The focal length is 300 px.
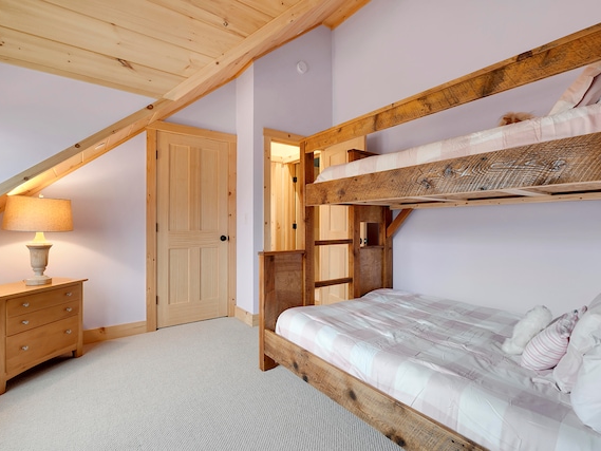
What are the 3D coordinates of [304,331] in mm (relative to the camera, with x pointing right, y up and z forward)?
(30, -645, 1825)

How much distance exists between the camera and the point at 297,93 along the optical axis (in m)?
3.68

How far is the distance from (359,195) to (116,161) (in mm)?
2518

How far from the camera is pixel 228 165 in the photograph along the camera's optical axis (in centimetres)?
366

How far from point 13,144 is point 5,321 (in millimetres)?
1160

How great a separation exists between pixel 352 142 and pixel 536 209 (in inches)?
77.1

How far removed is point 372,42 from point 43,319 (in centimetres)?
402

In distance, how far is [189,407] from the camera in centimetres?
181

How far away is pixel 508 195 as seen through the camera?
193 cm

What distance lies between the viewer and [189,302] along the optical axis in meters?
3.41

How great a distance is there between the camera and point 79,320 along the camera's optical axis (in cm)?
256

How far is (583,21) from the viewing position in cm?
186

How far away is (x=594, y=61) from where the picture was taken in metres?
1.06

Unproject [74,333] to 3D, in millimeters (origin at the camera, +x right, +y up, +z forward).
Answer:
(-1829, -874, 2511)

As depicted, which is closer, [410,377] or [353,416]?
[410,377]

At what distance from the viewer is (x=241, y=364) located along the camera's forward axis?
236 cm

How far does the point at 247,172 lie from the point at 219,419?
8.12ft

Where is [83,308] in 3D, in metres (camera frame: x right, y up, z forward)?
(-1.99, -0.77, 2.85)

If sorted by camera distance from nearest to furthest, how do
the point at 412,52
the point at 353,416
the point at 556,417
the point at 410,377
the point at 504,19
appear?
the point at 556,417 → the point at 410,377 → the point at 353,416 → the point at 504,19 → the point at 412,52

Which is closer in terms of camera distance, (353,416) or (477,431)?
(477,431)

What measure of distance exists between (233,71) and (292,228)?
258 centimetres

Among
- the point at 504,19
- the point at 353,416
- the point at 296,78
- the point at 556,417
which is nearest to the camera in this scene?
the point at 556,417

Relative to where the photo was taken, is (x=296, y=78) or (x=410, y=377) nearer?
(x=410, y=377)
